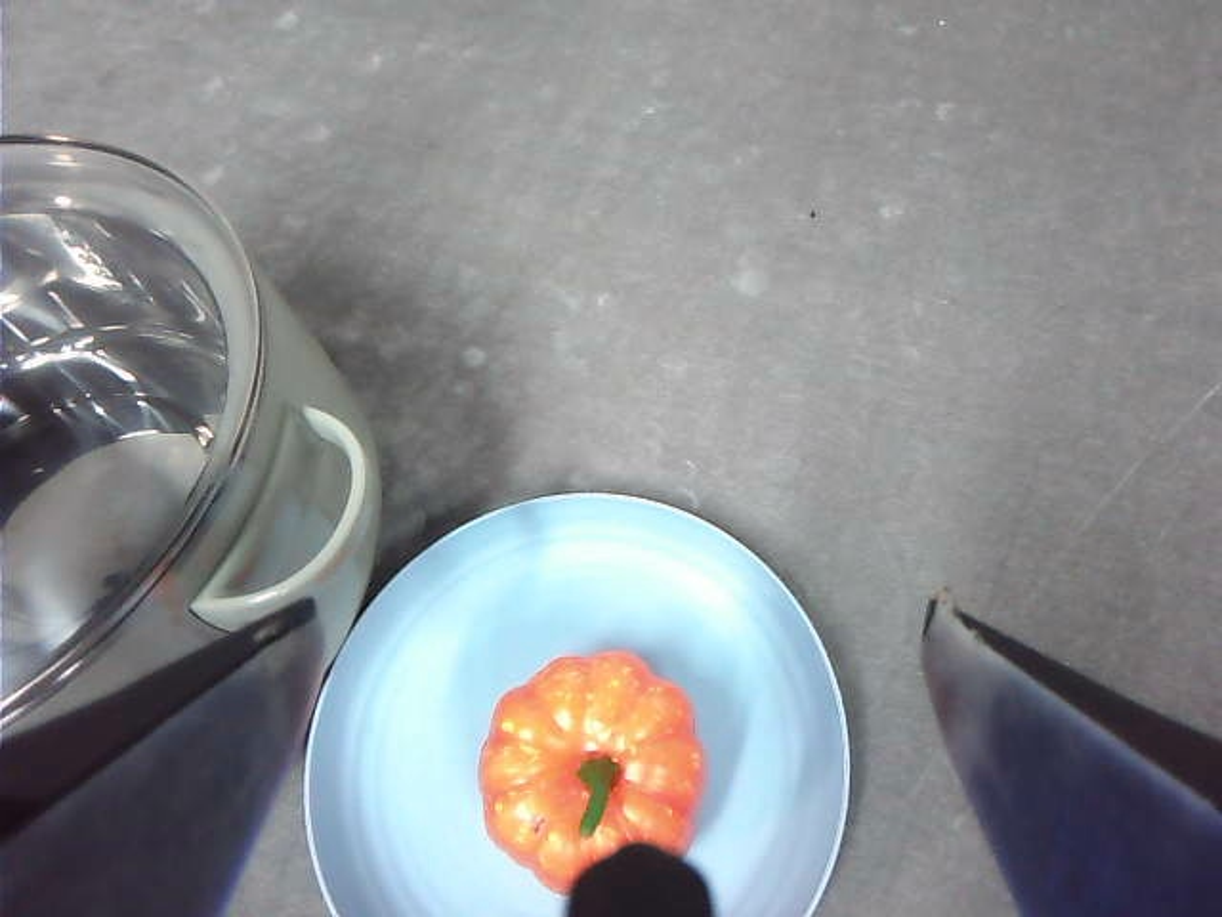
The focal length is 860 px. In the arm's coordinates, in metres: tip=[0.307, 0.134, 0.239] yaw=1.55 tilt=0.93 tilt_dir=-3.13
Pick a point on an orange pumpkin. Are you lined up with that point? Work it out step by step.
Orange pumpkin: pixel (592, 763)
Spot straight below the gripper: (641, 814)
Offset right in the image ≈ -0.015 m
Offset up in the image ≈ 0.015 m
Image right, in the arm's axes = (cos(yaw), sin(yaw)) = (cos(1.55), sin(1.55)) = (0.021, 1.000)
Image up, in the arm's axes = (-sin(yaw), cos(yaw)) = (-1.000, 0.021)
Move = offset right * image right + offset up * image up = -0.015 * (0.021, 1.000) + 0.015 * (-1.000, 0.021) = (-0.015, -0.015) m
New position = tip + move = (0.307, 0.134) + (-0.015, -0.015) = (0.292, 0.119) m
Distance to move = sqrt((-0.015)^2 + (-0.015)^2) = 0.021 m
Lined up (within 0.02 m)? 0.021 >= 0.02, so no
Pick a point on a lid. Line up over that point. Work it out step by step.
Lid: pixel (128, 306)
Spot straight below the gripper: (641, 814)
Offset right in the image ≈ -0.207 m
Offset up in the image ≈ 0.186 m
Image right, in the arm's axes = (cos(yaw), sin(yaw)) = (cos(1.55), sin(1.55)) = (0.021, 1.000)
Image up, in the arm's axes = (-sin(yaw), cos(yaw)) = (-1.000, 0.021)
Move = offset right * image right + offset up * image up = -0.207 * (0.021, 1.000) + 0.186 * (-1.000, 0.021) = (-0.190, -0.203) m
New position = tip + move = (0.307, 0.134) + (-0.190, -0.203) = (0.117, -0.069) m
Distance to move = sqrt((-0.190)^2 + (-0.203)^2) = 0.278 m
Lined up already (within 0.02 m)? 0.278 >= 0.02, so no
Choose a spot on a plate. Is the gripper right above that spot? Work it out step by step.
Plate: pixel (575, 574)
Spot straight below the gripper: (641, 814)
Offset right in the image ≈ -0.029 m
Offset up in the image ≈ 0.103 m
Image right, in the arm's axes = (cos(yaw), sin(yaw)) = (cos(1.55), sin(1.55)) = (0.021, 1.000)
Image up, in the arm's axes = (-sin(yaw), cos(yaw)) = (-1.000, 0.021)
Move = offset right * image right + offset up * image up = -0.029 * (0.021, 1.000) + 0.103 * (-1.000, 0.021) = (-0.104, -0.027) m
New position = tip + move = (0.307, 0.134) + (-0.104, -0.027) = (0.203, 0.107) m
Distance to move = sqrt((-0.104)^2 + (-0.027)^2) = 0.107 m
Lined up (within 0.02 m)? 0.107 >= 0.02, so no
